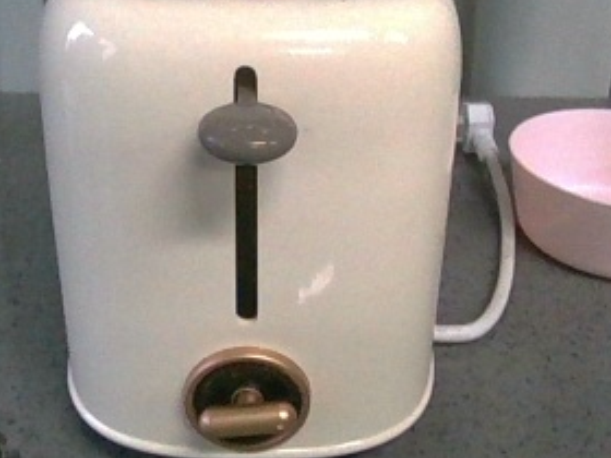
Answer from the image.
which one is more distant the point at (500, 332) or the point at (44, 81)
Use a full sentence.
=> Comparing how far the point at (500, 332) and the point at (44, 81) are from the camera, the farther is the point at (500, 332).
Can you tell how far the point at (446, 323) is from the camera? Use a full sentence.
=> The point at (446, 323) lies at roughly 380 mm from the camera.
Pick the farther one: the point at (365, 334) or the point at (138, 110). Use a full sentence.
=> Of the point at (365, 334) and the point at (138, 110), the one sitting further away is the point at (365, 334).
Estimate how far from the lens the point at (57, 367) is. Use a full sentence.
=> The point at (57, 367) is at a depth of 345 mm.
Compute the depth of the point at (118, 278) in camera coordinates. Use a full sentence.
=> The image puts the point at (118, 278) at a depth of 253 mm.
How far do you reckon the point at (365, 334) is from the point at (138, 110)? Use a full sentence.
=> Measured point to point, the point at (365, 334) and the point at (138, 110) are 98 mm apart.
